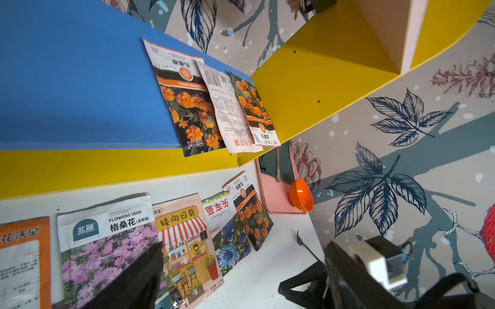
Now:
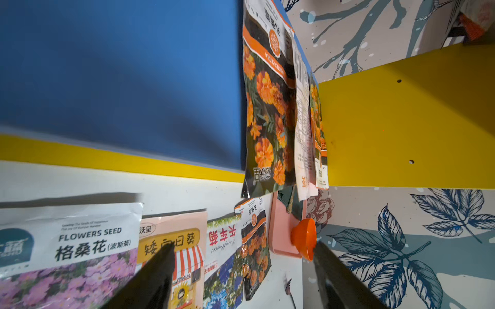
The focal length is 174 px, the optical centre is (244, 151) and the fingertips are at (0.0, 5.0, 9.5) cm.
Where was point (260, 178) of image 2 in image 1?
[194, 145]
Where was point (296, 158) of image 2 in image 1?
[222, 130]
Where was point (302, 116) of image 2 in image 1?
[226, 105]
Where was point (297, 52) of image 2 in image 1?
[207, 69]
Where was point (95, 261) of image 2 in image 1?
[132, 230]
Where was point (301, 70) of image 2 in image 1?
[216, 78]
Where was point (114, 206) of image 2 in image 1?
[132, 199]
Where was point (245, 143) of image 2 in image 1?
[176, 131]
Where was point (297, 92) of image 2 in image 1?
[214, 93]
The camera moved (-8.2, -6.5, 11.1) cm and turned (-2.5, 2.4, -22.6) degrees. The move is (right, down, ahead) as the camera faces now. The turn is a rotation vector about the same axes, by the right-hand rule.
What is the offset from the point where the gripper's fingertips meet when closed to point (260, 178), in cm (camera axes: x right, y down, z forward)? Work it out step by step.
Same point in image 1: (194, 145)
Lens distortion: small
Without the rotation = (194, 145) rotated by (2.5, -2.4, 22.6) degrees = (194, 117)
Disparity in x = 194 - 260 = -66 px
Pixels from centre = 194 - 244 = -50 px
Depth = (focal length × move right - pixels from centre × move ahead) / disparity = (174 × (-8.2) - (-50) × 11.1) / (-66) = (-1426.8 - (-555)) / (-66) = -871.8 / (-66) = 13.2 cm
Right of the camera = (x - centre x) × depth / focal length = (260 - 244) × 13.2 / 174 = 1.2 cm
Down from the camera = (y - centre y) × depth / focal length = (178 - 151) × 13.2 / 174 = 2.0 cm
Offset = (right, down, depth) - fingertips = (1.2, 2.0, 13.2) - (0.0, 5.0, 9.5) = (1.2, -3.0, 3.7) cm
Would the fingertips close on that exact spot? no
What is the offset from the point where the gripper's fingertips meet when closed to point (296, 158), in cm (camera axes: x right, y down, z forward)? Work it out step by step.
Same point in image 1: (222, 130)
Lens distortion: small
Without the rotation = (222, 130) rotated by (2.5, -2.4, 22.6) degrees = (226, 114)
Disparity in x = 226 - 296 = -70 px
Pixels from centre = 226 - 244 = -18 px
Depth = (focal length × move right - pixels from centre × move ahead) / disparity = (174 × (-8.2) - (-18) × 11.1) / (-70) = (-1426.8 - (-199.8)) / (-70) = -1227 / (-70) = 17.5 cm
Right of the camera = (x - centre x) × depth / focal length = (296 - 244) × 17.5 / 174 = 5.2 cm
Down from the camera = (y - centre y) × depth / focal length = (158 - 151) × 17.5 / 174 = 0.7 cm
Offset = (right, down, depth) - fingertips = (5.2, 0.7, 17.5) - (0.0, 5.0, 9.5) = (5.2, -4.3, 8.0) cm
Would the fingertips close on that exact spot? no
